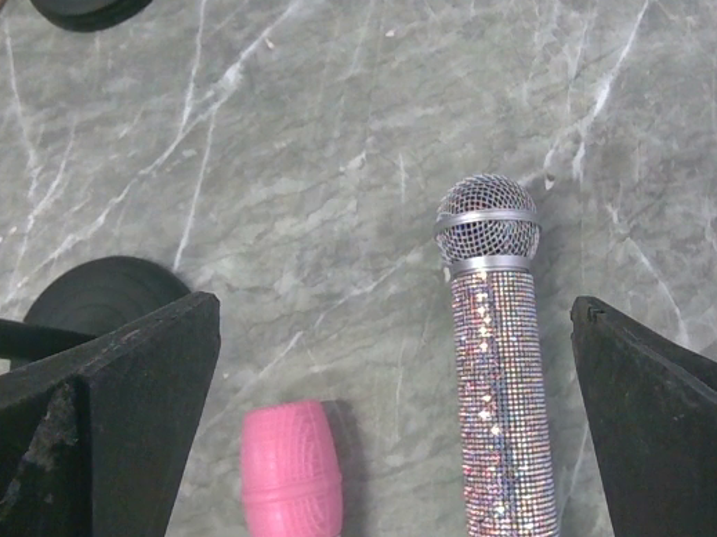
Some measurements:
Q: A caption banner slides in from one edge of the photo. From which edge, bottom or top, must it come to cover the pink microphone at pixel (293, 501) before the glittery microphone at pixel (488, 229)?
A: Bottom
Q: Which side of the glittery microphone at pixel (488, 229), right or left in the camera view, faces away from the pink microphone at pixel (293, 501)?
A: Right
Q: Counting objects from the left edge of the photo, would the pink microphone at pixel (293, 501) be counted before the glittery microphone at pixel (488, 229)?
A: Yes
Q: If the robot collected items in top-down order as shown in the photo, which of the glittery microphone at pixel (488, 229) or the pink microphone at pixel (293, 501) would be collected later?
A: The pink microphone
